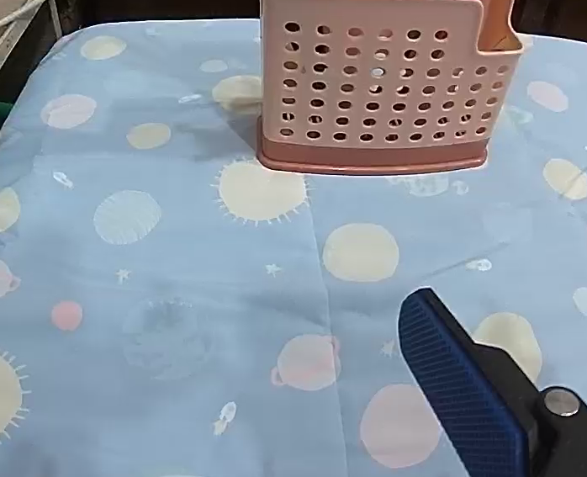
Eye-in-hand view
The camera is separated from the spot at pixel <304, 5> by 276 mm.
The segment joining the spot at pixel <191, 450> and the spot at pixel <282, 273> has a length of 123 mm.
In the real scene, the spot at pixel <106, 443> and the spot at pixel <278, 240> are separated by 167 mm, point to point.
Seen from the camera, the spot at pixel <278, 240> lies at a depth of 340 mm.
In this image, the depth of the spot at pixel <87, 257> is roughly 318 mm.
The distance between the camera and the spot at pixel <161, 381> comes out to 276 mm.
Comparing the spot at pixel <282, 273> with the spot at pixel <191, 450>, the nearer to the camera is the spot at pixel <191, 450>.
